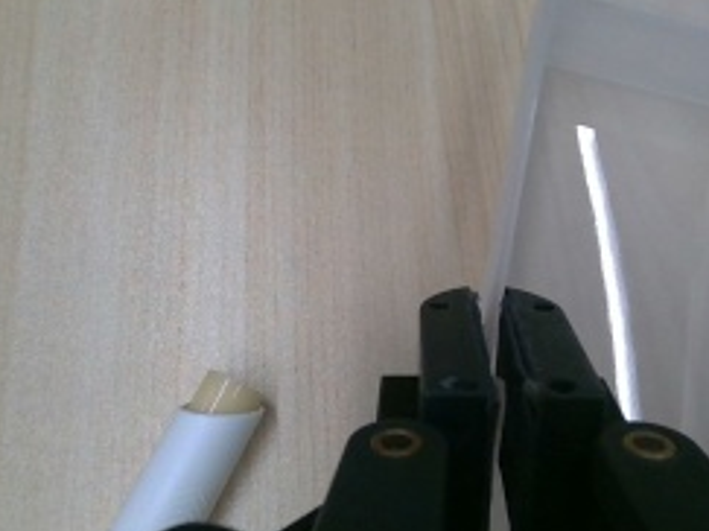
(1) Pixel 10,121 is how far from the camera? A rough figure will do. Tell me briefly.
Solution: The distance from the camera to pixel 10,121 is 13 cm.
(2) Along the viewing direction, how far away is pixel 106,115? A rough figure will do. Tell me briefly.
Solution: The distance from the camera to pixel 106,115 is 13 cm.
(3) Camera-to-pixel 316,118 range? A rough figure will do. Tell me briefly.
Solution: Measured from the camera, pixel 316,118 is 13 cm away.
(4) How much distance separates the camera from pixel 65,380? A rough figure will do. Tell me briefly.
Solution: In this image, the depth of pixel 65,380 is roughly 12 cm.
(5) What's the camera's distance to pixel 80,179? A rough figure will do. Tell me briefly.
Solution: The distance between the lens and pixel 80,179 is 13 cm.
